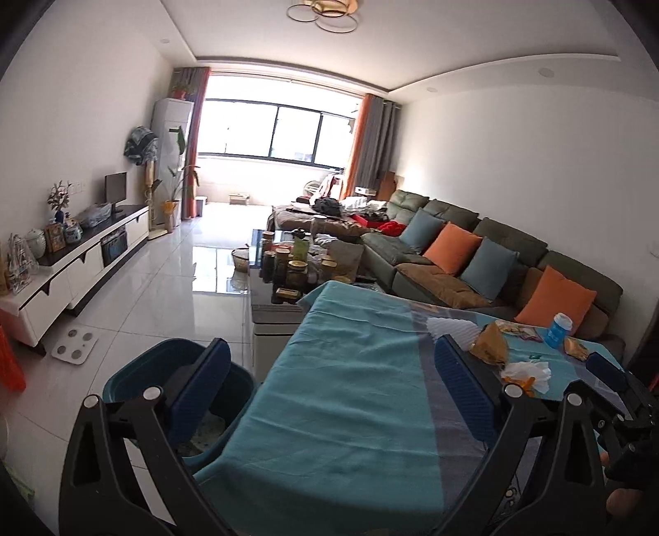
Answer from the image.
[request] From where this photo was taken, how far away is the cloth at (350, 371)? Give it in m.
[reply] 0.31 m
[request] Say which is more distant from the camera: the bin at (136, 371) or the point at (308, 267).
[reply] The point at (308, 267)
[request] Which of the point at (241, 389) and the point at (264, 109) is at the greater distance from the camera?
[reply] The point at (264, 109)
